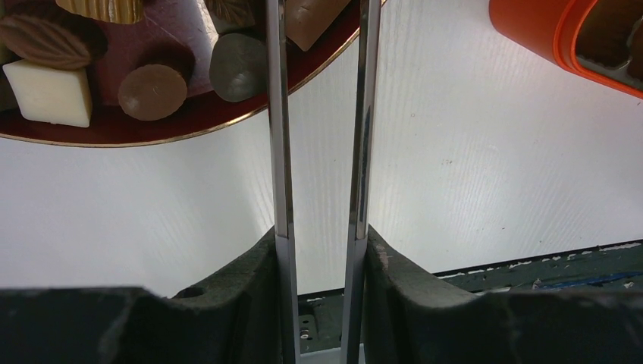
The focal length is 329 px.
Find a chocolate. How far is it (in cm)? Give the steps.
Location: (154, 91)
Endpoints: (118, 92), (187, 92)
Size in pixels = 187 − 118 = 69 px
Physical size ≈ 3.1 cm
Depth = focal length × physical size ÷ size in pixels = 329 × 3.1 ÷ 69 = 14.8 cm
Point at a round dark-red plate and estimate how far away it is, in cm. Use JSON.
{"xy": [91, 136], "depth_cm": 16.0}
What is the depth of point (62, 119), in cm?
15.5
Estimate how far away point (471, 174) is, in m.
0.25
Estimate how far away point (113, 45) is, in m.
0.15
